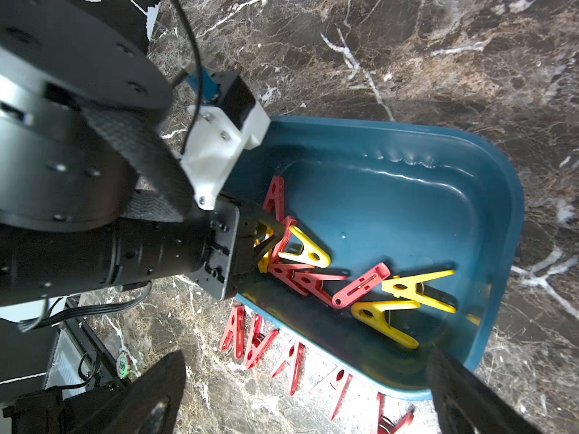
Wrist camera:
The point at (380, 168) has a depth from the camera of 9.2 inches.
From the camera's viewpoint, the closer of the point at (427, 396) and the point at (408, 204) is the point at (427, 396).
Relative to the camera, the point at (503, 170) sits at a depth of 5.3 inches.
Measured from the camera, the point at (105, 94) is 3.2 inches away.
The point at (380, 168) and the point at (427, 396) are 6.8 inches apart.
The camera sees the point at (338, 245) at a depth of 9.7 inches.
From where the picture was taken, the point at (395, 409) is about 7.9 inches away.
